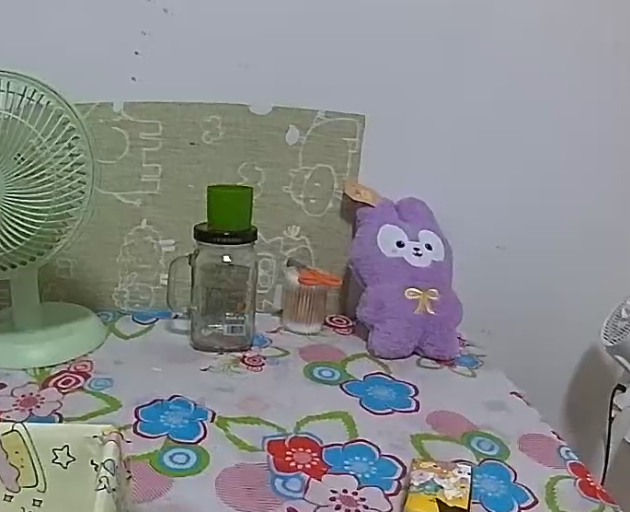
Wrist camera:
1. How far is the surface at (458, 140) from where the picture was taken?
About 78.9cm.
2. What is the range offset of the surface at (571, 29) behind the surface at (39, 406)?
About 29.6cm.
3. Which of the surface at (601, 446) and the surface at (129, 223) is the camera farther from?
The surface at (601, 446).
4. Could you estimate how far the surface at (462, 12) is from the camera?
About 74.4cm.
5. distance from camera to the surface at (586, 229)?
About 86.6cm.
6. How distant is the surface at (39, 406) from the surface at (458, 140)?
About 64.1cm.
